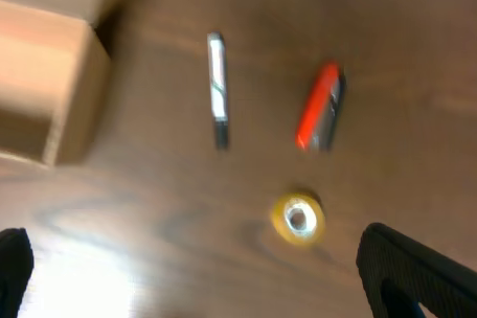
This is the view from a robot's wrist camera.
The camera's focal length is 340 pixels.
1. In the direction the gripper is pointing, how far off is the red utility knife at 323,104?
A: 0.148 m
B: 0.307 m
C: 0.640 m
B
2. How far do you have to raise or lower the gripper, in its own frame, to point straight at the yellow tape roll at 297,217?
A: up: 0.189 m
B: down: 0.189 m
B
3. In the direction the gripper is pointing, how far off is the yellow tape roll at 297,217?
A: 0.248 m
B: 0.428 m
A
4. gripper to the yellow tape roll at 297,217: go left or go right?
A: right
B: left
A
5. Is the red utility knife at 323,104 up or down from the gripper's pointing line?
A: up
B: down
B
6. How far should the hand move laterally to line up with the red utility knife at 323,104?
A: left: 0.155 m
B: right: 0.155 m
B
